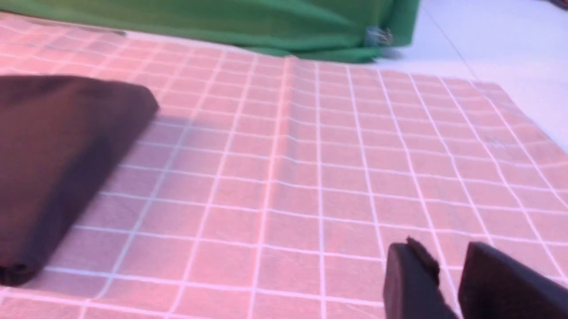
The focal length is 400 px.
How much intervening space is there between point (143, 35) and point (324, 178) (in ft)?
1.376

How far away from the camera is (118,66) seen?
21.08 inches

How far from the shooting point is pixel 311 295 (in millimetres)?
279

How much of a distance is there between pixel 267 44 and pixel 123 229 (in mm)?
442

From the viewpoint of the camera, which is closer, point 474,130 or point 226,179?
point 226,179

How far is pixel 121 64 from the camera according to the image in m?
0.541

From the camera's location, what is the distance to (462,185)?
1.306 feet

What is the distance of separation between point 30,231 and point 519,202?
0.410 metres

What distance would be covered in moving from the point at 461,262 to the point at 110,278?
262mm

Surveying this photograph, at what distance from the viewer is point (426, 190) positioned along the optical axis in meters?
0.386

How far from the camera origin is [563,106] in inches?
22.45

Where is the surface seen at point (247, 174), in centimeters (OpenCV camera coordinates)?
(-3.4, 1.0, 38.0)

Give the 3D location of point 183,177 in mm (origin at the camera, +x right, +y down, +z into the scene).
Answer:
(-91, 12, 367)

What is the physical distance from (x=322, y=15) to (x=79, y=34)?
1.223 feet

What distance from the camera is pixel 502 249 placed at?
33.4 centimetres

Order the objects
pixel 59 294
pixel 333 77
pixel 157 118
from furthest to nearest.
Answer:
1. pixel 333 77
2. pixel 157 118
3. pixel 59 294

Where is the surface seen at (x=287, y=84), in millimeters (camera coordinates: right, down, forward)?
(6, -108, 542)

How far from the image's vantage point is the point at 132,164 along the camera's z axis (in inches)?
14.77

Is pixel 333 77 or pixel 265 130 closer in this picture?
pixel 265 130

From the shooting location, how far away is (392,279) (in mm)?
112

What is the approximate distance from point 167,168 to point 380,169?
209 millimetres

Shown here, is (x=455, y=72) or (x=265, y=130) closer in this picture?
(x=265, y=130)

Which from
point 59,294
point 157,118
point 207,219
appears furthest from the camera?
point 157,118
